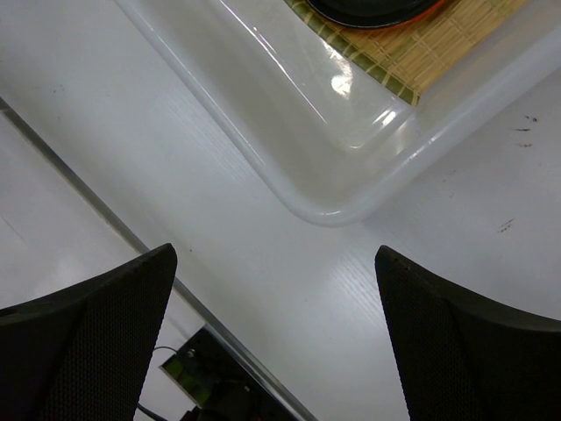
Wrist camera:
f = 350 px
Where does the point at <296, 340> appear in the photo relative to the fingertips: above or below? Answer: Below.
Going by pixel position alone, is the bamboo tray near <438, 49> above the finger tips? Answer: Yes.
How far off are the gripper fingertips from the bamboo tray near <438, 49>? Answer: 230mm.
